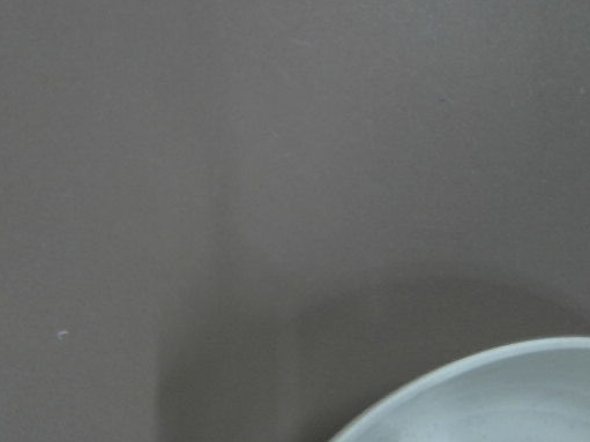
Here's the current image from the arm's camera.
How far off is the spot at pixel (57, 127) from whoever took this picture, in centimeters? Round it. approximately 15 cm
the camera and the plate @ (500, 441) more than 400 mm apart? no
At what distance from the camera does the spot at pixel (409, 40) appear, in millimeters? approximately 171 mm
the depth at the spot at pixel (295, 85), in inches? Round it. approximately 6 in
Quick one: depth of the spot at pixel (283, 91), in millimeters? approximately 161 mm
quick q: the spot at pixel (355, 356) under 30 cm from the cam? yes
